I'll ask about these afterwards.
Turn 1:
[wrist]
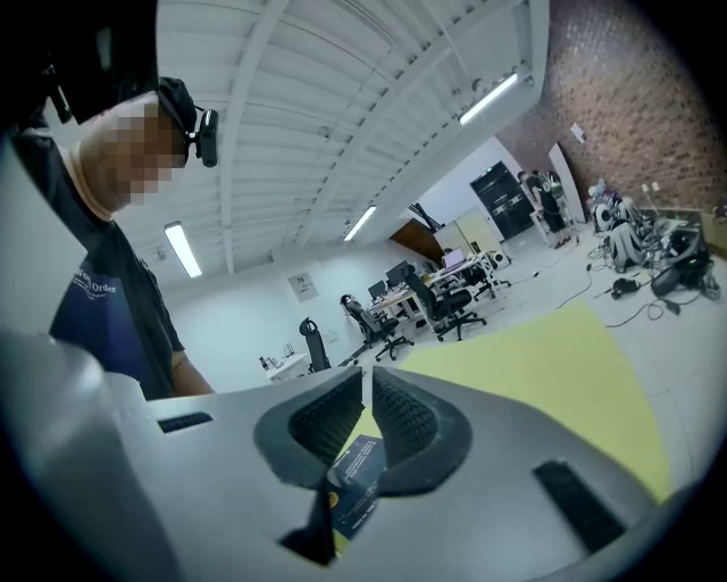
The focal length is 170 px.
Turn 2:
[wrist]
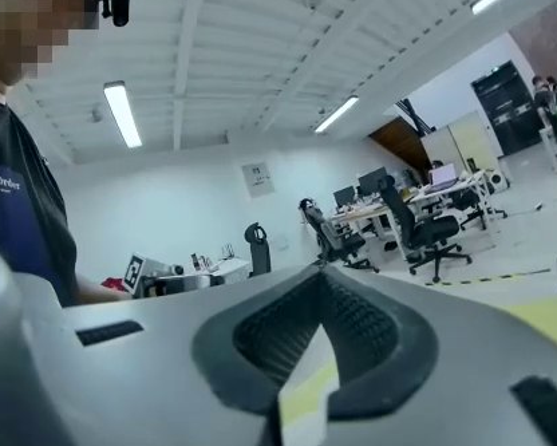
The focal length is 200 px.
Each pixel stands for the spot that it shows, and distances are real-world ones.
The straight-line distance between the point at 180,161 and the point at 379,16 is 12.5 feet.
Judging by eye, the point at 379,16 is 4.7 feet from the camera.
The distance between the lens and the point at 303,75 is 7.5 feet.
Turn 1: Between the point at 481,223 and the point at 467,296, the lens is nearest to the point at 467,296.
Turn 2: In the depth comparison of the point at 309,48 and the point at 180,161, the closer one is the point at 309,48.
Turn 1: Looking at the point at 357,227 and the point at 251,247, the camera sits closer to the point at 251,247.
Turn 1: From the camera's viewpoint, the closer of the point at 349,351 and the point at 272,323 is the point at 272,323.
